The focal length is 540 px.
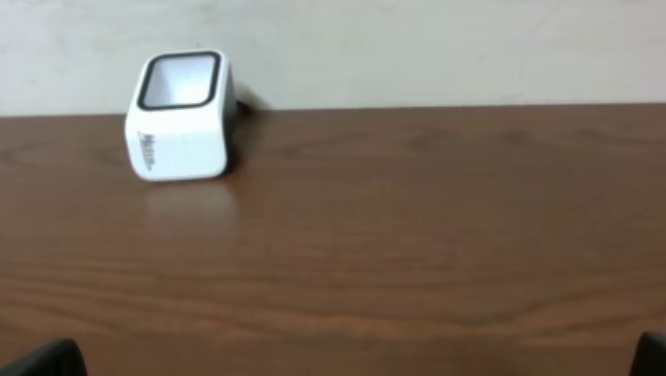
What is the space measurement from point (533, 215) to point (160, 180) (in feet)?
1.080

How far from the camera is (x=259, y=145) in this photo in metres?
0.555

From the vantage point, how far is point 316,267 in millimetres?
382

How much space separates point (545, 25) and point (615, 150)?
0.155m

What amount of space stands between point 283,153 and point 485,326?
283mm

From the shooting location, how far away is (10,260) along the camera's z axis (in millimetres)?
426

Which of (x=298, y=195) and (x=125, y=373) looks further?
(x=298, y=195)

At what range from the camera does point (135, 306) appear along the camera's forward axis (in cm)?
36.5

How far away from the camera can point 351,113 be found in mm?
600

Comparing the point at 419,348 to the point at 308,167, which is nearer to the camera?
the point at 419,348

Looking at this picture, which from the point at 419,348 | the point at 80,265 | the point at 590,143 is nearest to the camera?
the point at 419,348

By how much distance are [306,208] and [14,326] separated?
221 millimetres

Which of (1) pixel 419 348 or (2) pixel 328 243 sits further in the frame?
(2) pixel 328 243

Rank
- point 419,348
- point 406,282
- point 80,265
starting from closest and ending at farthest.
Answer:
point 419,348, point 406,282, point 80,265

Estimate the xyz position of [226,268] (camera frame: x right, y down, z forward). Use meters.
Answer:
(-0.076, 0.058, 0.390)

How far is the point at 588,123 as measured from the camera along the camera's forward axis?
52.8 centimetres

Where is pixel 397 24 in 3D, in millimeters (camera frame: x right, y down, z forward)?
(69, -173, 568)

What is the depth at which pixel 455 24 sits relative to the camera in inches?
22.00

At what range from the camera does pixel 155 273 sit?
39.4cm

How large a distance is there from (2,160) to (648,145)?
0.651 meters

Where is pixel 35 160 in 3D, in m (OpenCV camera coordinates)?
(-0.313, -0.029, 0.577)

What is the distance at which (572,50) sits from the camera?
559mm

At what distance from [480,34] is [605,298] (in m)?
0.328
